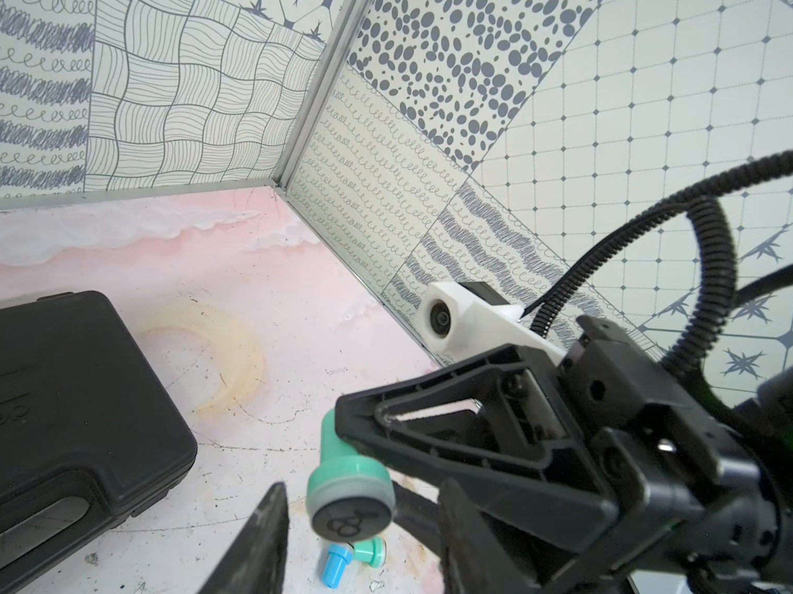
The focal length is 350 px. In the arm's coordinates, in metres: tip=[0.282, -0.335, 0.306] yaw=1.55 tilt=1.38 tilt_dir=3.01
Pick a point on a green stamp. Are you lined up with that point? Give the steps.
Green stamp: pixel (351, 505)
Where the gripper would land if lowered vertically: (356, 508)
Offset right in the picture: about -0.001 m
Offset up in the picture: about 0.002 m
Picture right, in the arm's axes = (cos(yaw), sin(yaw)) = (cos(1.55), sin(1.55)) = (0.021, 1.000)
Picture up, in the arm's axes = (-sin(yaw), cos(yaw)) = (-1.000, 0.021)
Move = offset right * picture right + offset up * picture up = -0.001 * (0.021, 1.000) + 0.002 * (-1.000, 0.021) = (-0.002, -0.001) m
Target = tip + move = (0.282, -0.335) + (-0.002, -0.001) = (0.280, -0.336) m
Length of the move = sqrt((-0.002)^2 + (-0.001)^2) = 0.002 m
Lined up (within 0.02 m)? 0.002 < 0.02, so yes
